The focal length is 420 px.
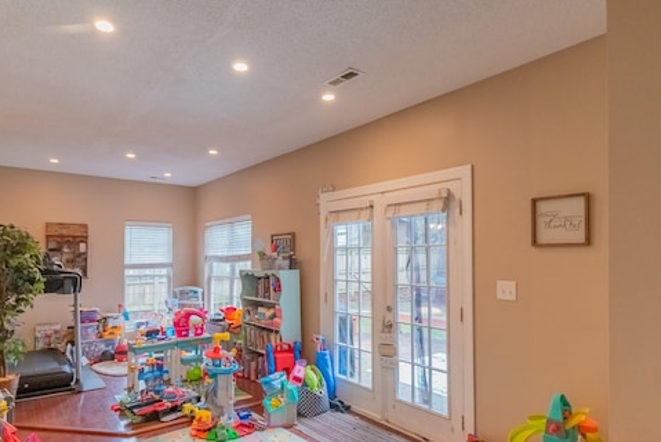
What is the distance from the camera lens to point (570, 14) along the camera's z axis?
7.97ft

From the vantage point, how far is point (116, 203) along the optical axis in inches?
259

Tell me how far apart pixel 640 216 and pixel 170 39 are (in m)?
2.58

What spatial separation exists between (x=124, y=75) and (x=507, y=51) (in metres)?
2.58

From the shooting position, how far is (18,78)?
2894mm

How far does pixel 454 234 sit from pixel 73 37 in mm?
2913

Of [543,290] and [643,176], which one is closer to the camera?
[643,176]

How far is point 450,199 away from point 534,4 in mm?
1443

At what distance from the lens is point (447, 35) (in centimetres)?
257

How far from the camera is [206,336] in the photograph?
4384 mm

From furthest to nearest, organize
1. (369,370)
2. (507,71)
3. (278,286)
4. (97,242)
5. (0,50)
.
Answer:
(97,242), (278,286), (369,370), (507,71), (0,50)

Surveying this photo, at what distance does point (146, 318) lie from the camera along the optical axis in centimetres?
667

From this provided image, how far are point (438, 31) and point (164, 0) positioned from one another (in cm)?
151

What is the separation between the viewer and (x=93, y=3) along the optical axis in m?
2.08

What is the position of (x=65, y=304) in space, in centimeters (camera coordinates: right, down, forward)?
(-406, 128, 594)

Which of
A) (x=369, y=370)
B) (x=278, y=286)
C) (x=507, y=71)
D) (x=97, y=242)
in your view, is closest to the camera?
(x=507, y=71)

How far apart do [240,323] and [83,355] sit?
8.15 ft

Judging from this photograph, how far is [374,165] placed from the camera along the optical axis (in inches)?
159

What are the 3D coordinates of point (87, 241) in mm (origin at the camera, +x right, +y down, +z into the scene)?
(-3875, 322, 6267)

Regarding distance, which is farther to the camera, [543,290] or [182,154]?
[182,154]

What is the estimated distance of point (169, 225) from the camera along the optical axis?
23.5 feet

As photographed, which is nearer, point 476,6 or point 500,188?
point 476,6

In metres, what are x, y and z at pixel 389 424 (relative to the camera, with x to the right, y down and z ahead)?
(0.52, 1.83, 3.71)
